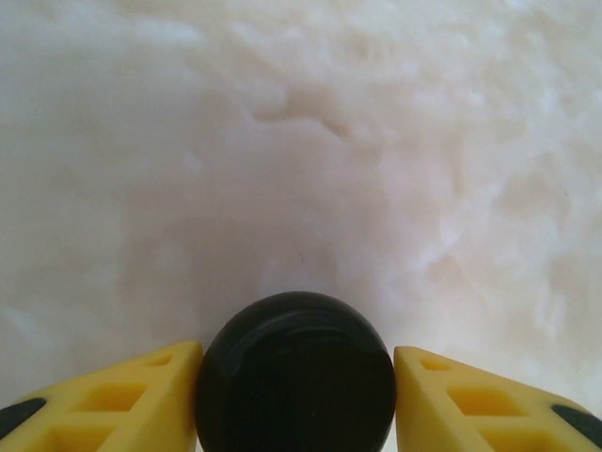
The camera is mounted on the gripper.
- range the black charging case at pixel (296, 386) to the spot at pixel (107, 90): 8.4 centimeters
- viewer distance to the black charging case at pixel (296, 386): 7.7 centimeters
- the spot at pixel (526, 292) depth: 12.3 centimeters
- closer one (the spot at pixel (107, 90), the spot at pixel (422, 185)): the spot at pixel (107, 90)
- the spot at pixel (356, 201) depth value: 10.9 centimeters
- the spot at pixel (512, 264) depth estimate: 12.2 centimeters
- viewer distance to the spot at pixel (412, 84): 11.7 centimeters
